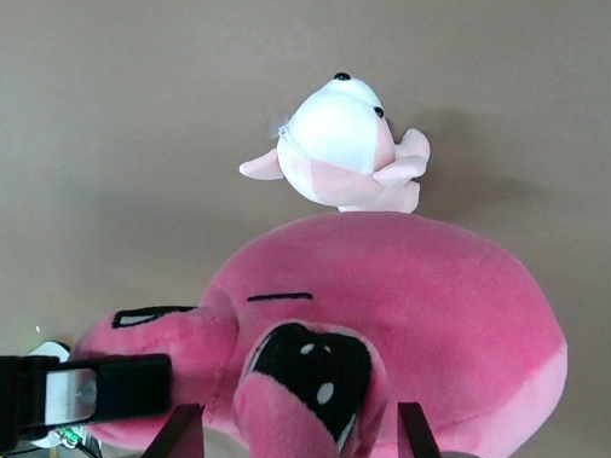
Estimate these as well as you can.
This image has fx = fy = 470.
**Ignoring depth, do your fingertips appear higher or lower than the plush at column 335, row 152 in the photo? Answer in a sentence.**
The fingertips are lower in the photo.

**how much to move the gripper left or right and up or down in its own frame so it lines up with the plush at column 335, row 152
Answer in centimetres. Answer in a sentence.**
The sideways and vertical offset from the gripper's axis to the plush at column 335, row 152 is 2cm to the right and 11cm up.

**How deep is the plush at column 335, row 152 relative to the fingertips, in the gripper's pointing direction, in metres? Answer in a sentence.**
The axial distance from the jaws to the plush at column 335, row 152 is 0.24m.

